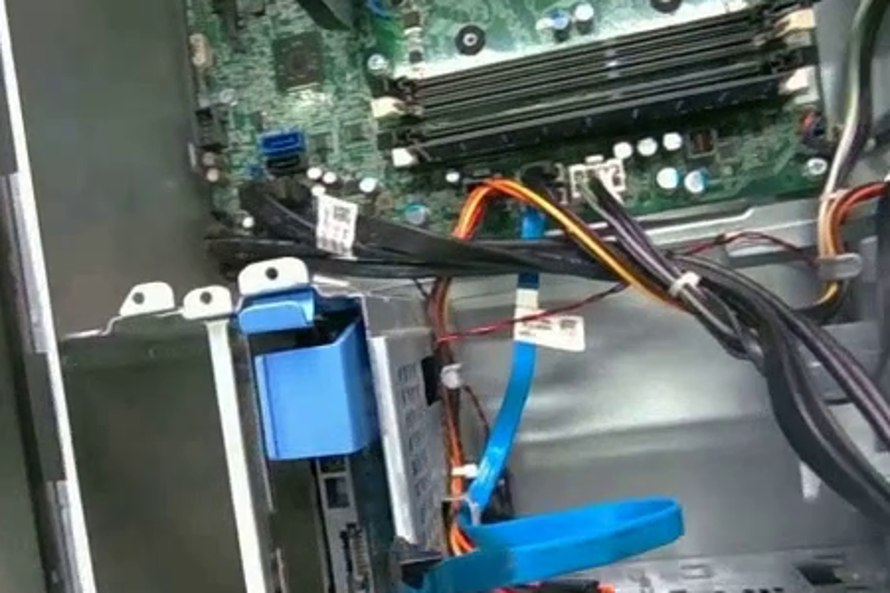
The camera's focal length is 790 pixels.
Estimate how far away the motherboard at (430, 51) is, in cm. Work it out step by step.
Real span ≈ 24.1 cm
Edges: (190, 51), (813, 51)
Span in the image = 813 − 190 = 623 px
Depth = focal length × real span ÷ span in the image = 790 × 24.1 ÷ 623 = 30.6 cm
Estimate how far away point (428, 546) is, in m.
0.220
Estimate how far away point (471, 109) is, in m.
0.307
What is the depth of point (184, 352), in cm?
30.5
